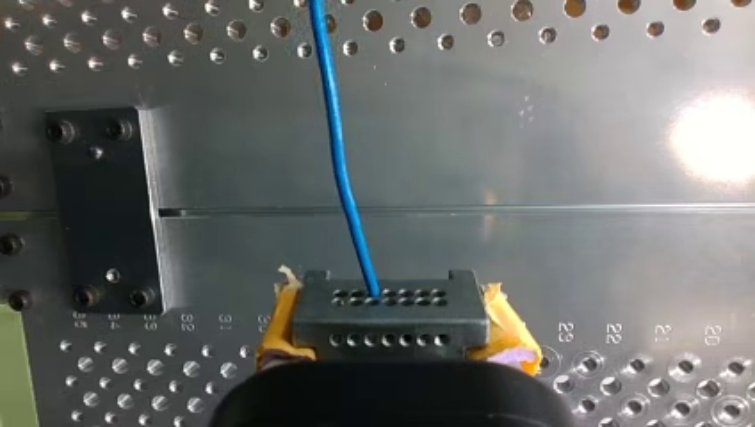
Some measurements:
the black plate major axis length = 0.098 m
